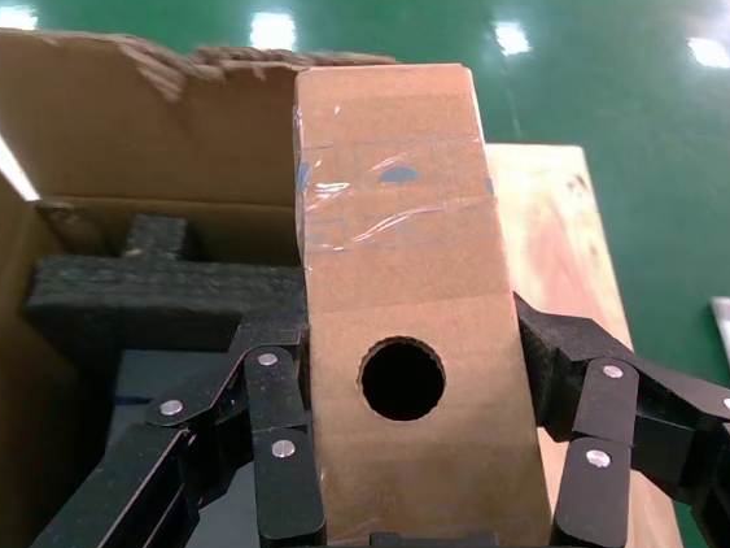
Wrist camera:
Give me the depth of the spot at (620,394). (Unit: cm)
Maybe 10.3 centimetres.

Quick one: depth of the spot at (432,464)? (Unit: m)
Somewhere near 0.121 metres.

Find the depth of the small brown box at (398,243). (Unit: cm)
Its depth is about 13.7 centimetres.

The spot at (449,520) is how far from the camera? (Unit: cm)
Close to 11.8 centimetres.

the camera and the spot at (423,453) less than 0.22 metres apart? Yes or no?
yes

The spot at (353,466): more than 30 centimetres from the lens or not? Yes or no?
no

